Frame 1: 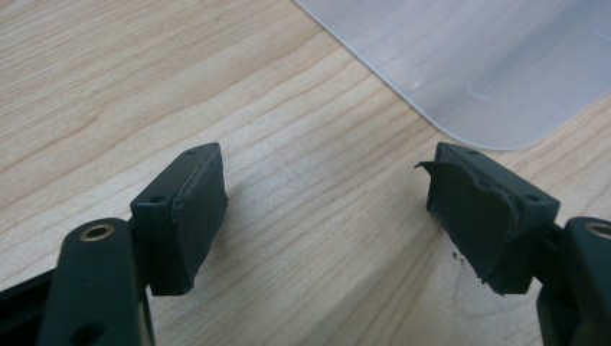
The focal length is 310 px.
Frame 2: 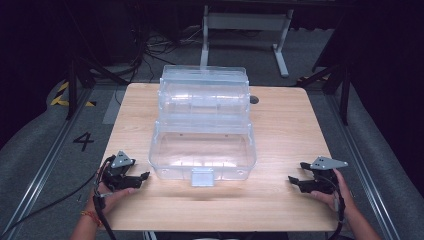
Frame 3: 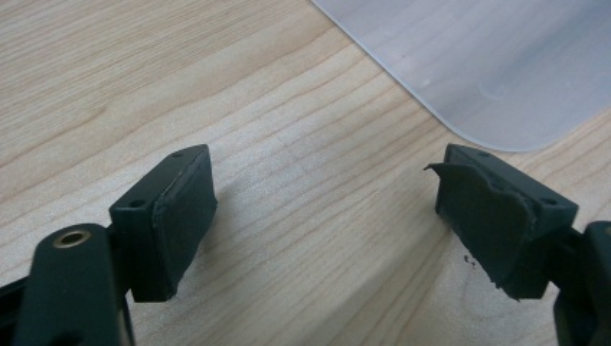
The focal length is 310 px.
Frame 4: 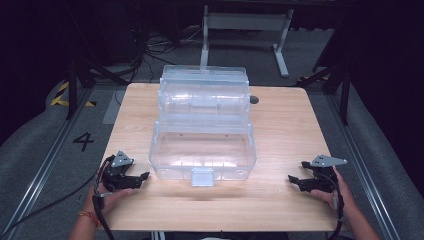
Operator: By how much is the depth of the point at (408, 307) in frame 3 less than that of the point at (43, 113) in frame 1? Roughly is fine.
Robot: 27 millimeters
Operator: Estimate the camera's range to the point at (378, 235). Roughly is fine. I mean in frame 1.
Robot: Roughly 103 millimeters
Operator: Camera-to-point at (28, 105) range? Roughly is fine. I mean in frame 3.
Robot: Roughly 119 millimeters
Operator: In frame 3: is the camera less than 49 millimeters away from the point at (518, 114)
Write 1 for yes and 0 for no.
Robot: 0
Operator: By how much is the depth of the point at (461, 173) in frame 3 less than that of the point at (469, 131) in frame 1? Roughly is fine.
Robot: 33 millimeters
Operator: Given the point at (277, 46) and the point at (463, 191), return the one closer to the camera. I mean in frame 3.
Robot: The point at (463, 191)
